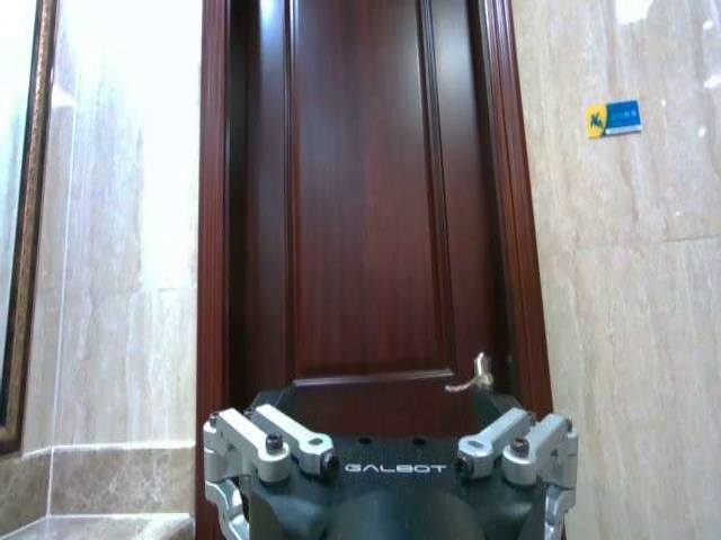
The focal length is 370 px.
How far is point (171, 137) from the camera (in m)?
0.999
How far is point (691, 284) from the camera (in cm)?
82.1
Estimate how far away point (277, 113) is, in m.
1.076
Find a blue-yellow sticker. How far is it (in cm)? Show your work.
Location: (612, 118)
Endpoints: (585, 123), (640, 114)
Span in the image = sqrt((640 - 585)^2 + (123 - 114)^2) = 56 px
Actual span ≈ 12.8 cm
Depth = focal length * actual span / span in the image = 370 * 12.8 / 56 = 84.6 cm
